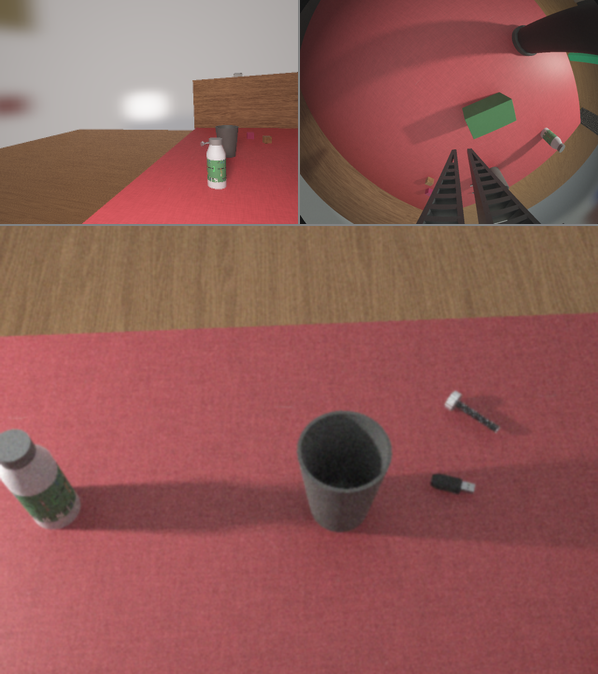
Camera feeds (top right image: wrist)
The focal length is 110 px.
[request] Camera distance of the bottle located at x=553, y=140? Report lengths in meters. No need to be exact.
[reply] 0.26 m
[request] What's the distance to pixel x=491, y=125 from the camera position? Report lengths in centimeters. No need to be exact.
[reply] 24 cm
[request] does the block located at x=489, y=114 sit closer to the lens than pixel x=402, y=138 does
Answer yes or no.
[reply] yes
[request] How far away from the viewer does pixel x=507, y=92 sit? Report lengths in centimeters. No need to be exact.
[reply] 28 cm
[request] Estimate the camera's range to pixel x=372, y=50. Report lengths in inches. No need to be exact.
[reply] 10 in
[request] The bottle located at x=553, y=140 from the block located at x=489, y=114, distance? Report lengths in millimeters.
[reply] 281 mm
